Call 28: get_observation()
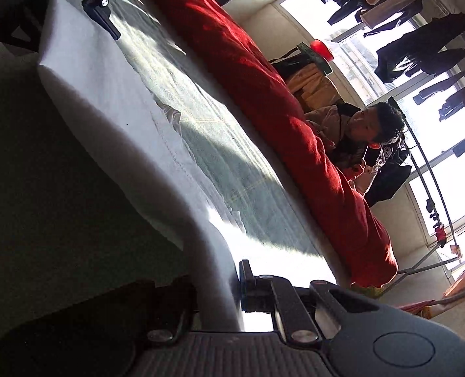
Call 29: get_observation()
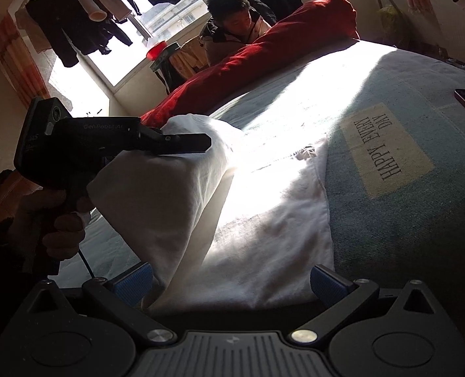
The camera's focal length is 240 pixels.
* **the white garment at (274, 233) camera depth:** 23.0 cm.
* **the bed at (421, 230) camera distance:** 15.0 cm.
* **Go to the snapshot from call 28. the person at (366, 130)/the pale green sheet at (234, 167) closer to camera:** The pale green sheet.
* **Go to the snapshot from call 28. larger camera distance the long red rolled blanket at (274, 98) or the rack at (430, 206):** The rack.
